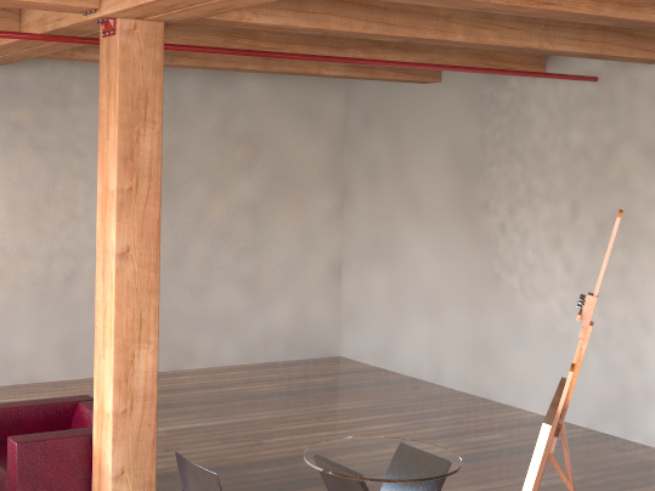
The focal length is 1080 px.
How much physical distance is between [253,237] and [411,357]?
217 centimetres

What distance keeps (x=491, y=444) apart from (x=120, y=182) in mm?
4319

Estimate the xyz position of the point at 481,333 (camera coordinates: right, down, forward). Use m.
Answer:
(1.50, 0.85, 10.80)

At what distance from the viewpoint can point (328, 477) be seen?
504cm

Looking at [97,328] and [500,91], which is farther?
[500,91]

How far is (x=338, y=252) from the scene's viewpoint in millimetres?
12718

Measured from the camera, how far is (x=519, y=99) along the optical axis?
10242 mm

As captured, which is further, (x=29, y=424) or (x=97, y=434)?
(x=29, y=424)

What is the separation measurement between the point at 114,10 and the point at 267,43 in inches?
102

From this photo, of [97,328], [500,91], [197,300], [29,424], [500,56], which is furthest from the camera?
[197,300]

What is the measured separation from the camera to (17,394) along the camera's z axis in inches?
403

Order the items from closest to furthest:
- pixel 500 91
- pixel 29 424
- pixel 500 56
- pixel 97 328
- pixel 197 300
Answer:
pixel 97 328 < pixel 29 424 < pixel 500 56 < pixel 500 91 < pixel 197 300

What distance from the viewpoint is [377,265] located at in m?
12.2

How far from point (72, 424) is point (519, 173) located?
4980 millimetres

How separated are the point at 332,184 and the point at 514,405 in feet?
11.6

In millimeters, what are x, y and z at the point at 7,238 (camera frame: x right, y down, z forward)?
(-3165, -60, 10494)

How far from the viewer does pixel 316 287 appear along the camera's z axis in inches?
495

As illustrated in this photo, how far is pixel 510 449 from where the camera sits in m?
8.92

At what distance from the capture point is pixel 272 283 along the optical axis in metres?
12.2

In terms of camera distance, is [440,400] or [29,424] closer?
[29,424]

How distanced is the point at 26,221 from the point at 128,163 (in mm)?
4805

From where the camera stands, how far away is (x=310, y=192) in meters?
12.4

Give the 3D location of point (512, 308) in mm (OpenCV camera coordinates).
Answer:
(1739, 583, 10434)
